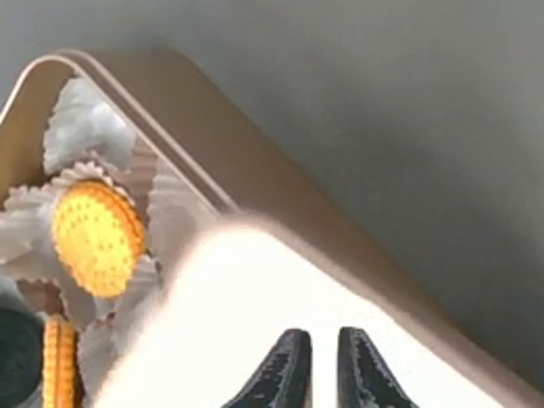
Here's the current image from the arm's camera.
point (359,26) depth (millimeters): 284
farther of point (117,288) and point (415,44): point (117,288)
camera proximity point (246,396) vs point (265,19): point (246,396)
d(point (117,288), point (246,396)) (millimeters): 221
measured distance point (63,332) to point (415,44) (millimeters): 181
